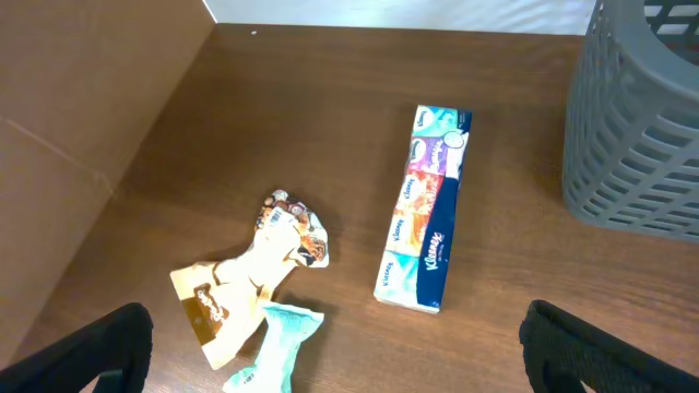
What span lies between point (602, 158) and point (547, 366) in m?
0.303

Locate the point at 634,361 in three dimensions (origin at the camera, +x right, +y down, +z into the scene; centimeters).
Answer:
(5.0, 2.9, 6.2)

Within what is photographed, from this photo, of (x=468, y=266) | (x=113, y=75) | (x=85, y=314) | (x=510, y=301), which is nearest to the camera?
(x=510, y=301)

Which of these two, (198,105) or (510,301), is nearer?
(510,301)

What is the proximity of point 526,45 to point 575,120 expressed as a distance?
240 mm

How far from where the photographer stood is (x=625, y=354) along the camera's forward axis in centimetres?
6.5

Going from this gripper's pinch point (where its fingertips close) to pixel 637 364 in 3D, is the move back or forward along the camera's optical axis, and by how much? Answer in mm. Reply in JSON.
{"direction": "back", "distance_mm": 34}

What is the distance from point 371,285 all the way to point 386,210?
10.6cm

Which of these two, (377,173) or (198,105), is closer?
(377,173)

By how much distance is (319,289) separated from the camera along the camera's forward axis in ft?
1.530

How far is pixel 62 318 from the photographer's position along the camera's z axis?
20.76 inches

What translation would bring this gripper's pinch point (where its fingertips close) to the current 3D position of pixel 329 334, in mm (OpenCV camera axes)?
(-26, 136, 344)

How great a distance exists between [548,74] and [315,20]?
435 millimetres

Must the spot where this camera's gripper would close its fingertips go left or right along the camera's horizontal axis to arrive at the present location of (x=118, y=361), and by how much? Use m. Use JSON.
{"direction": "left", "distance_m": 0.052}

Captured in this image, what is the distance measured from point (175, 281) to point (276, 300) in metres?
0.150

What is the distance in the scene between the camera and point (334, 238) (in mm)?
493

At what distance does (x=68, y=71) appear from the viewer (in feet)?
1.691

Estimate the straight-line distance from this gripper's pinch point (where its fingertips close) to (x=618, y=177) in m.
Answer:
0.322

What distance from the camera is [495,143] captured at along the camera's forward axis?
50.6cm

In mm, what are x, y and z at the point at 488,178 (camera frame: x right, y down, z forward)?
(189, -26, 486)

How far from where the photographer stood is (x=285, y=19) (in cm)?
71.3

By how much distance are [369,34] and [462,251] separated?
1.448ft

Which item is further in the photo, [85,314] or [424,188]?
[85,314]

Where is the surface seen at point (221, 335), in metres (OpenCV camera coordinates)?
(-0.162, 0.173, 0.442)

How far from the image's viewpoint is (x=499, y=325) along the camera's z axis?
404 millimetres

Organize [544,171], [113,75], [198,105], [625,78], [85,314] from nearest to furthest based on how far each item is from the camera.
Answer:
[625,78]
[544,171]
[85,314]
[113,75]
[198,105]

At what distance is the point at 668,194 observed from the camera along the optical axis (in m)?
0.298
